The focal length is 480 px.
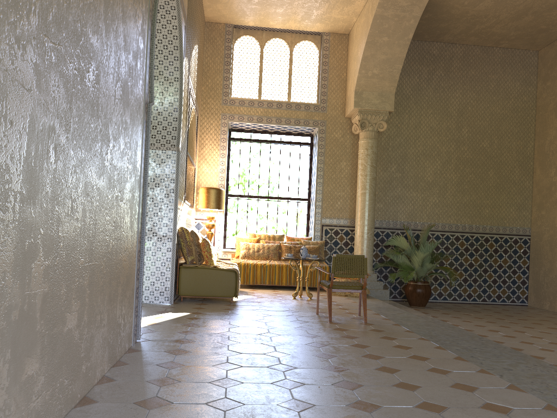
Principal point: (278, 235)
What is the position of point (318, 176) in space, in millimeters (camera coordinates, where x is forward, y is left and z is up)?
(15075, -1251, 1872)

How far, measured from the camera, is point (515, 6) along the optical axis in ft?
42.6

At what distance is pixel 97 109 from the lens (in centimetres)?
407

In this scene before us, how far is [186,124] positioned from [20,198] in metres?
8.63

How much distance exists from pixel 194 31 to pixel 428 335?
887 cm

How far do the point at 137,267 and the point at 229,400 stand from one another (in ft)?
8.34

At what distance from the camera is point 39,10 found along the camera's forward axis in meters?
2.83

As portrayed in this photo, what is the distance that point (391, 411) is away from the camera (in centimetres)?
408

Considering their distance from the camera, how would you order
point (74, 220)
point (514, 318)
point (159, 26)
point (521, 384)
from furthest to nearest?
point (514, 318)
point (159, 26)
point (521, 384)
point (74, 220)

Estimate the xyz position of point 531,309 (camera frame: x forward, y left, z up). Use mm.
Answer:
(14850, -7791, -2265)

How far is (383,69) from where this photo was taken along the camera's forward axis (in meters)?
13.7

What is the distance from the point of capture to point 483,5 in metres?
13.0

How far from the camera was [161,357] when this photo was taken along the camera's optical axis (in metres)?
5.51

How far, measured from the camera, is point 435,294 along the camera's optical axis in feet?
50.6

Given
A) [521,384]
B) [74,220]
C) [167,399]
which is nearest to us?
[74,220]

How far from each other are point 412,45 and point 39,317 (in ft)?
49.6

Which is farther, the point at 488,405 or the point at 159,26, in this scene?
the point at 159,26

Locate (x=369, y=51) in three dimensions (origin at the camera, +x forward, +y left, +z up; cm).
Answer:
(1326, -251, 506)

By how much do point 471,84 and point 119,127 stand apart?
13.8 meters

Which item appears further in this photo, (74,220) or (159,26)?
(159,26)

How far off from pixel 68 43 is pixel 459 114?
568 inches

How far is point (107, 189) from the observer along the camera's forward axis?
14.8ft
